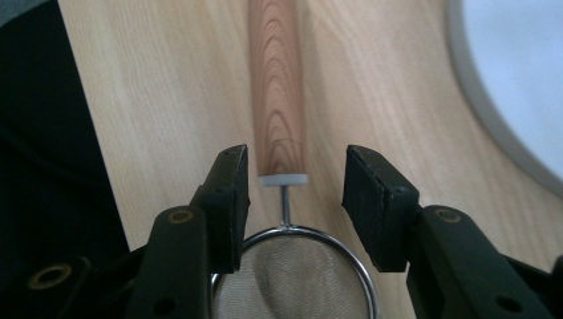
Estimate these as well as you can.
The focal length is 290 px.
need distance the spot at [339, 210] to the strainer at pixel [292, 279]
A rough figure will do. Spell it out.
forty millimetres
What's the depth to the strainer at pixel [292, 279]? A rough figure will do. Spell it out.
one hundred thirty-nine millimetres
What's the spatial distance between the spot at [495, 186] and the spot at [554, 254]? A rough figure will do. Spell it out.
thirty-six millimetres
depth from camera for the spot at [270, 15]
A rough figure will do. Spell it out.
one hundred twenty-four millimetres
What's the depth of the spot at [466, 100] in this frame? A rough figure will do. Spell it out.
one hundred thirty-one millimetres
